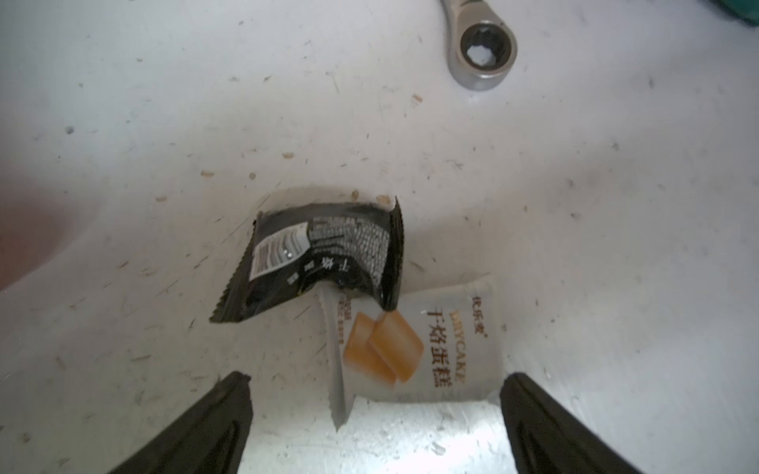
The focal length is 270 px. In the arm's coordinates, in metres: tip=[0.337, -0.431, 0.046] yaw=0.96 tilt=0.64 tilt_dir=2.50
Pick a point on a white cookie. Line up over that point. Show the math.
White cookie: pixel (422, 348)
Going straight down, the gripper lands at: (377, 372)
Error right in the image ~ 0.019 m
Error up in the image ~ 0.008 m
Image right, in the arm's axes = (cos(yaw), sin(yaw)) = (cos(0.96), sin(0.96)) = (0.574, 0.819)
Image up, in the arm's axes = (-sin(yaw), cos(yaw)) = (-0.819, 0.574)
Move = error right * image right + error up * image up = 0.019 * (0.574, 0.819) + 0.008 * (-0.819, 0.574) = (0.004, 0.020) m
Target = tip + move = (0.337, -0.431) + (0.004, 0.020) = (0.341, -0.411) m
Length of the move = sqrt(0.004**2 + 0.020**2) = 0.02040 m
Already lined up (within 0.02 m)? 0.02040 >= 0.02, so no
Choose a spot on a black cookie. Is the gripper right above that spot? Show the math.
Black cookie: pixel (316, 266)
Going straight down, the gripper lands at: (377, 372)
Error right in the image ~ -0.026 m
Error up in the image ~ 0.040 m
Image right, in the arm's axes = (cos(yaw), sin(yaw)) = (cos(0.96), sin(0.96)) = (0.574, 0.819)
Image up, in the arm's axes = (-sin(yaw), cos(yaw)) = (-0.819, 0.574)
Move = error right * image right + error up * image up = -0.026 * (0.574, 0.819) + 0.040 * (-0.819, 0.574) = (-0.048, 0.002) m
Target = tip + move = (0.337, -0.431) + (-0.048, 0.002) = (0.289, -0.429) m
Length of the move = sqrt((-0.048)**2 + 0.002**2) = 0.048 m
Lined up (within 0.02 m)? 0.048 >= 0.02, so no
